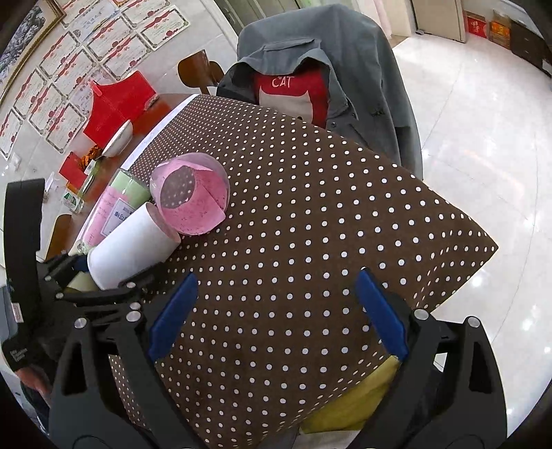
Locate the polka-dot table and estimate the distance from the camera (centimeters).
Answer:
(311, 242), 14.3 centimeters

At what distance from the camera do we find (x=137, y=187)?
241 mm

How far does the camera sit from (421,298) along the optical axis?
0.10 m

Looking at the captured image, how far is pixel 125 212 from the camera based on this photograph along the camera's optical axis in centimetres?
22.9

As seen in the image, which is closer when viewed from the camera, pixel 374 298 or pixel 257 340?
pixel 374 298

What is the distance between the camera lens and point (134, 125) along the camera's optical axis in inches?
29.57

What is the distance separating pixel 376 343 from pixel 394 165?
12.4 cm

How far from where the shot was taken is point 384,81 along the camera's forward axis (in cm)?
32.0

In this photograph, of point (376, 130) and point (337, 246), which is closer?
point (337, 246)

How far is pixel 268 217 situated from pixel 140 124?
81.1 centimetres

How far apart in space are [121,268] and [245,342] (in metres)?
0.12

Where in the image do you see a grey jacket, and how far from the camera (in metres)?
(345,69), 0.344 metres

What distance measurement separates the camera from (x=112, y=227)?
0.714ft

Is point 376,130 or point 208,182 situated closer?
point 208,182

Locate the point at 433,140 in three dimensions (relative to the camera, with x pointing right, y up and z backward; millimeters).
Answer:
(900, 417, -918)

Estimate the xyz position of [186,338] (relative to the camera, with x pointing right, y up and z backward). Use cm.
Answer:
(-7.5, -10.4, -14.3)

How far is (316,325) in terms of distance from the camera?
11.4cm

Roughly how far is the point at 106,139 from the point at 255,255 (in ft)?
3.74

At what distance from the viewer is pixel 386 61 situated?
0.937 ft
